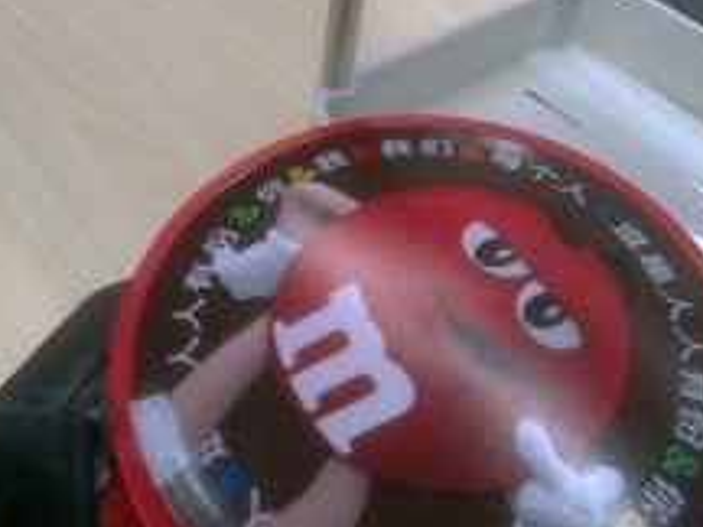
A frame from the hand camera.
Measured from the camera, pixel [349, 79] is 27.9 cm away.
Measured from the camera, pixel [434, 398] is 7.2 cm away.
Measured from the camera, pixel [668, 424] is 7.2 cm away.
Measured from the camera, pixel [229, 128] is 37.0 cm away.
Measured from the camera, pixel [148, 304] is 7.7 cm away.
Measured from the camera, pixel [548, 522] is 6.5 cm away.
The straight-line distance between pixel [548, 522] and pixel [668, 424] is 1.7 cm.
